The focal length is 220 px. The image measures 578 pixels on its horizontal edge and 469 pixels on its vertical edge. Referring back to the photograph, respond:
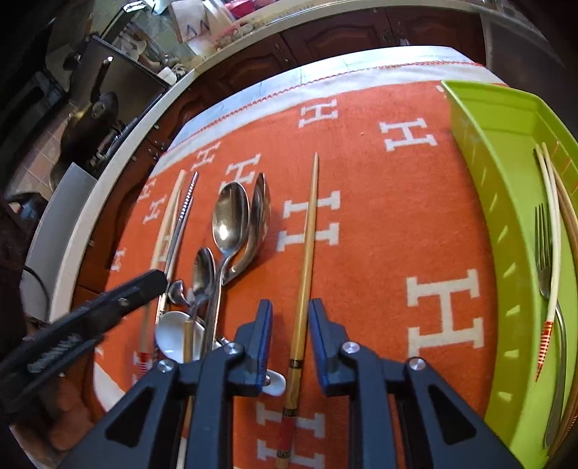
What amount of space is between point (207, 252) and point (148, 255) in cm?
14.1

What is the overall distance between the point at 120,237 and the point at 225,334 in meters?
0.433

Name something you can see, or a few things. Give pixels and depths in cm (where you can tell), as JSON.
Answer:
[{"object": "fork", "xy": [544, 260]}, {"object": "yellow-brown chopstick", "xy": [307, 245], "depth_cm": 14.8}, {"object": "green tray", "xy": [481, 152]}, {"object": "white ceramic spoon", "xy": [173, 336], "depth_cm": 14.8}]

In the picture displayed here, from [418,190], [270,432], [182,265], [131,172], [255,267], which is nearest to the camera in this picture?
[270,432]

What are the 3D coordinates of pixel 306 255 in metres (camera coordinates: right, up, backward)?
(0.011, -0.005, -0.145)

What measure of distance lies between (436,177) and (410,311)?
96 mm

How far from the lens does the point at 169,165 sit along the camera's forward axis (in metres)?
0.354

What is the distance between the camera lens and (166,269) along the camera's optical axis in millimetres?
197

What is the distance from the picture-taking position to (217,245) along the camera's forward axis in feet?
0.578

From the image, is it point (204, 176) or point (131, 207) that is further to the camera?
point (131, 207)

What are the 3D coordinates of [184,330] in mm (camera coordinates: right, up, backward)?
(-77, -60, -141)

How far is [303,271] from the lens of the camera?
0.141m

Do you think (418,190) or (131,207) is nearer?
(418,190)

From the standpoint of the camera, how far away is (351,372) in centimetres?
7.1

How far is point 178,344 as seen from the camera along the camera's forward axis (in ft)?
0.475

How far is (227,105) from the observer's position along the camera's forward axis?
0.382 m

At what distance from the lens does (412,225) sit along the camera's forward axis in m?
0.123

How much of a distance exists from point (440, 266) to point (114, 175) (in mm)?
571
